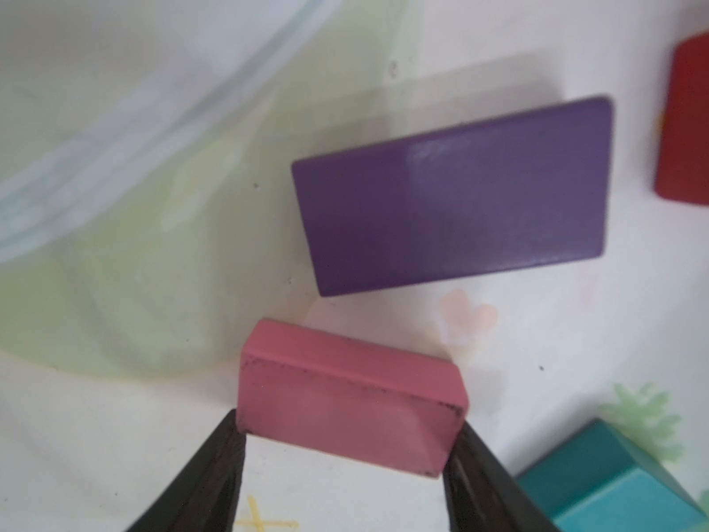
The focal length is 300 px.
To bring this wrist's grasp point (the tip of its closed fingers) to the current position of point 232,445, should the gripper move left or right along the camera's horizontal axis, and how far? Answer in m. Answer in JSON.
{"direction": "left", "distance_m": 0.031}

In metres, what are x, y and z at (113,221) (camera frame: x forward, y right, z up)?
(0.082, -0.069, 0.012)

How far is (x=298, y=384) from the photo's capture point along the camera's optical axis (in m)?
0.07

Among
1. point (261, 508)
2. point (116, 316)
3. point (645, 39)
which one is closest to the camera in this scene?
point (645, 39)

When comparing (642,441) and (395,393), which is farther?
(642,441)

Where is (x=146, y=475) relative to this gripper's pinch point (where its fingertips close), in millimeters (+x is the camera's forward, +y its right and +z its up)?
(23, -81, -31)

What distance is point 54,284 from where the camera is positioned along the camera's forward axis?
9.1 centimetres

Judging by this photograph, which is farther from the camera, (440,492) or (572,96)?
(440,492)

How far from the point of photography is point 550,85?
0.06m

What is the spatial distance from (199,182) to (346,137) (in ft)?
0.13

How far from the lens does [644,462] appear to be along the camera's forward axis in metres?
0.09

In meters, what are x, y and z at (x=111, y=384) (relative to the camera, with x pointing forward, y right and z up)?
(0.104, -0.086, -0.039)

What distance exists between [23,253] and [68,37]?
6.2cm

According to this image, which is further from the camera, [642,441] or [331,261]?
[642,441]

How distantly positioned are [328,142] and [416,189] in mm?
26

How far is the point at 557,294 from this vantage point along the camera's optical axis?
0.08 metres

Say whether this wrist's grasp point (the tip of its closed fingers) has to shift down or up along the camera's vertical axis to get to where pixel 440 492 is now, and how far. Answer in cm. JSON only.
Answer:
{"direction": "down", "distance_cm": 2.9}

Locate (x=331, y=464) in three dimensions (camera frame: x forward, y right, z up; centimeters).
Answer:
(11.0, -0.9, -6.7)

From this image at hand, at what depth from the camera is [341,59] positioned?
66 mm

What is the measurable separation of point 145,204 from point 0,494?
0.16 metres

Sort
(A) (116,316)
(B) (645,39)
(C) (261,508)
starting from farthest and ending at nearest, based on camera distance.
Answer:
(C) (261,508) > (A) (116,316) > (B) (645,39)

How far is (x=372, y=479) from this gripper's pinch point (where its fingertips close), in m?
0.03

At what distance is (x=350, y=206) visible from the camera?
6.3 cm

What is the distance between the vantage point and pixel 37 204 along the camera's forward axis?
0.08 m

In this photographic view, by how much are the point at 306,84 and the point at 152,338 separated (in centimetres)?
8.7

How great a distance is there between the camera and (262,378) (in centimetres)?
7.5

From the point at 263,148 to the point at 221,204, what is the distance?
0.02m
